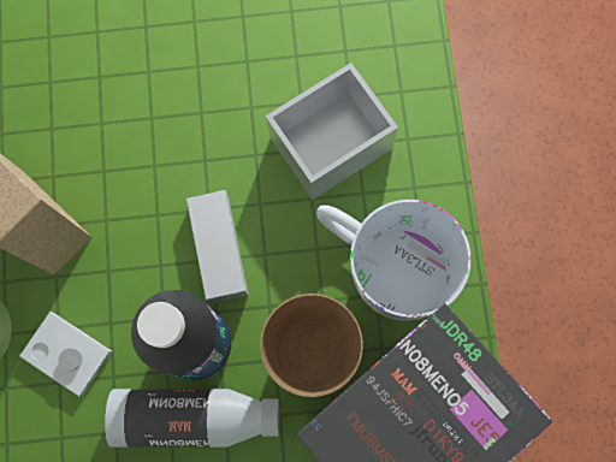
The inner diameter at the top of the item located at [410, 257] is 9.0 centimetres.
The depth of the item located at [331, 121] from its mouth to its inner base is 5.1 centimetres.
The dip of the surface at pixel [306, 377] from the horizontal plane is 1 deg.
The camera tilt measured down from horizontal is 77 deg.
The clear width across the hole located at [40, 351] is 1.5 centimetres.
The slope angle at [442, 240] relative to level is 83 deg.
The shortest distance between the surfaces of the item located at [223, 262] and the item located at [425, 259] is 7.5 centimetres.
